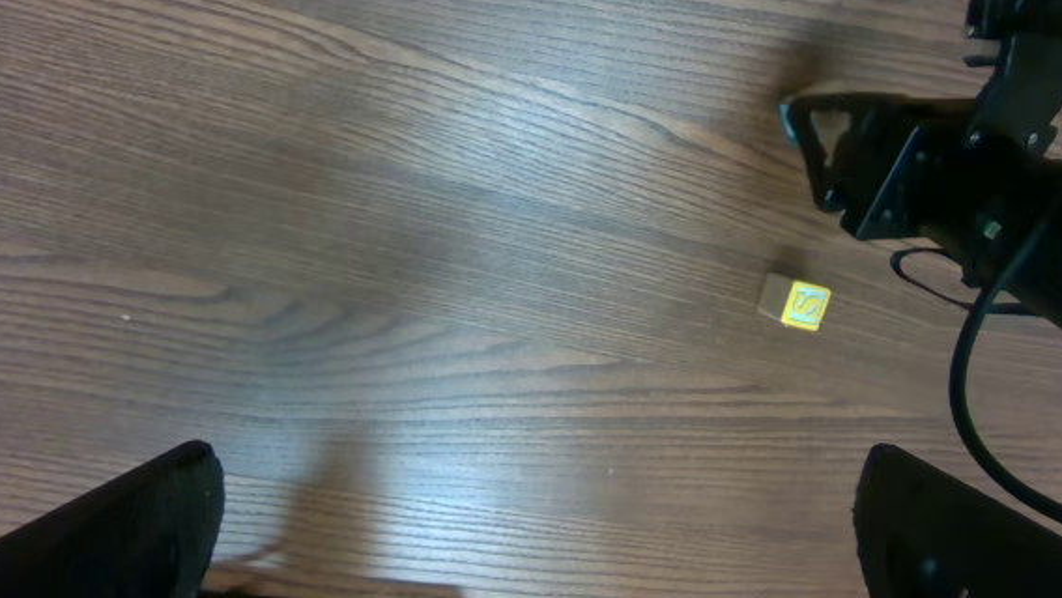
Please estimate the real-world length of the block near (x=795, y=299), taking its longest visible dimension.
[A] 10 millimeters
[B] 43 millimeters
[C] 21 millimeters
[B] 43 millimeters
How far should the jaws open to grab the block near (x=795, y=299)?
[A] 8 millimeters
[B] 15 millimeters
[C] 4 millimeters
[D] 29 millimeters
[D] 29 millimeters
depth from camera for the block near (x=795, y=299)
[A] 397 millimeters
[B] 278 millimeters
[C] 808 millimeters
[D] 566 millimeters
[A] 397 millimeters
